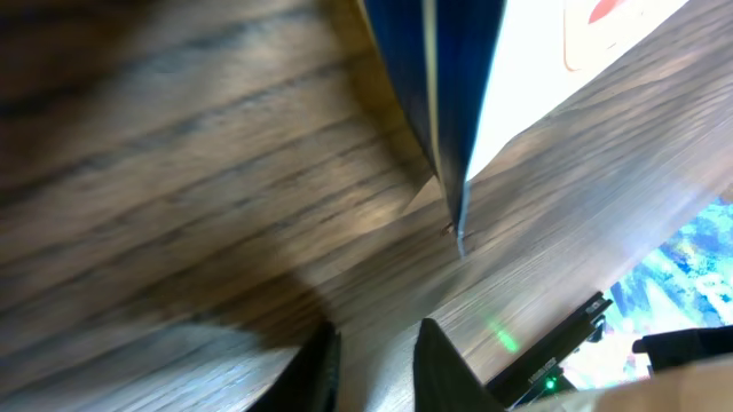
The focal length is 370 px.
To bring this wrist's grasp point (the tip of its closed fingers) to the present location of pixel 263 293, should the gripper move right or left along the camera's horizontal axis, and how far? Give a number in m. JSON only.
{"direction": "left", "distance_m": 0.019}

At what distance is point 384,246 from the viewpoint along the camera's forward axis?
86 millimetres

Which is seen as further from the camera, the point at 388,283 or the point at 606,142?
the point at 606,142

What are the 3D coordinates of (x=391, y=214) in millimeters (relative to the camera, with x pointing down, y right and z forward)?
(2, 5, 79)

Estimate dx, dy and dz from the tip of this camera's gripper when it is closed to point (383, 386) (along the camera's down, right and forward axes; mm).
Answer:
(45, 8, 67)

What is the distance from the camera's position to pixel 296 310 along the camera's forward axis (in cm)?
8.2

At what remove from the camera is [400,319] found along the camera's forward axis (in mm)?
123

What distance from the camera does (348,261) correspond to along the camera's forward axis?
3.20 inches

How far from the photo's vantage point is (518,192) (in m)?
0.113

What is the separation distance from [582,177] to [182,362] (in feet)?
0.468

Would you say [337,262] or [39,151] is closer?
[39,151]

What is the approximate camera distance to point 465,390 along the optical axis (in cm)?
6.1

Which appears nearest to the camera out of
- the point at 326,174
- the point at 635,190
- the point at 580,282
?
the point at 326,174

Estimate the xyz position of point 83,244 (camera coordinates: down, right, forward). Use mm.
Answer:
(4, -34, 44)

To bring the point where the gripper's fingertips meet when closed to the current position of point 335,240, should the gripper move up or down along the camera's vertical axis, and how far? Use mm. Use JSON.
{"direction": "up", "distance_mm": 27}

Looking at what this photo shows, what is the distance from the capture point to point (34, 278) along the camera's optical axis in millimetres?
43

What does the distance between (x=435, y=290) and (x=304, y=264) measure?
0.214 ft

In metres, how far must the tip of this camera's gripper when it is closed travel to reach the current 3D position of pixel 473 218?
0.045

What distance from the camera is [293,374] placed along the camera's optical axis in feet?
0.214

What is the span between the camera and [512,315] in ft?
0.767

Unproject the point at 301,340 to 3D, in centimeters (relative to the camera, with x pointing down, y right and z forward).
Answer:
(3.3, -1.6, 9.1)

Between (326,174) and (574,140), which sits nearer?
(326,174)

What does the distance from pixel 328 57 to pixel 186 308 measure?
4.6 centimetres

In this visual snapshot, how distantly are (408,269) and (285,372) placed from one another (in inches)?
1.80

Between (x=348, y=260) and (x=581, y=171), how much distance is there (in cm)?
10.0

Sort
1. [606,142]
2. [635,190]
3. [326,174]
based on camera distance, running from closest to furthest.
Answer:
[326,174], [606,142], [635,190]

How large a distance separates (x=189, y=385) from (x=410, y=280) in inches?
2.38
